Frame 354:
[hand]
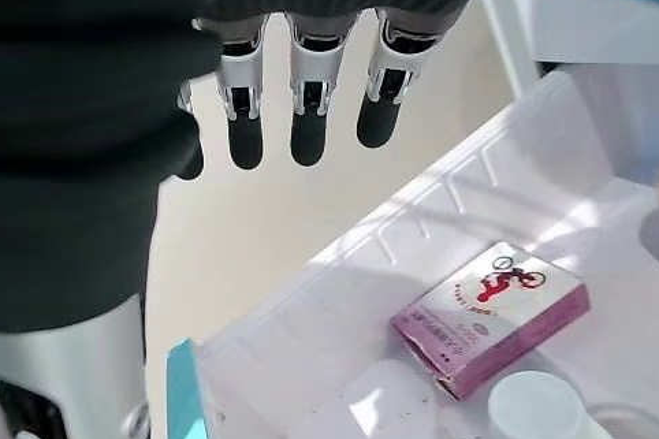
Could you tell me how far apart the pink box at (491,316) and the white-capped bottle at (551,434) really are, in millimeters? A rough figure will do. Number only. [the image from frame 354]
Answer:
115
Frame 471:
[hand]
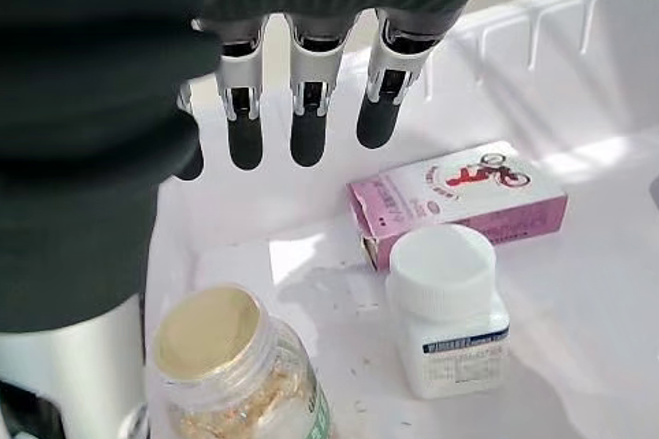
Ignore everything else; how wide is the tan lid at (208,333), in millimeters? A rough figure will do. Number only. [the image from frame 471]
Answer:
34
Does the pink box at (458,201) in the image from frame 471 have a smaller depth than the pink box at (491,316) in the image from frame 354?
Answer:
yep
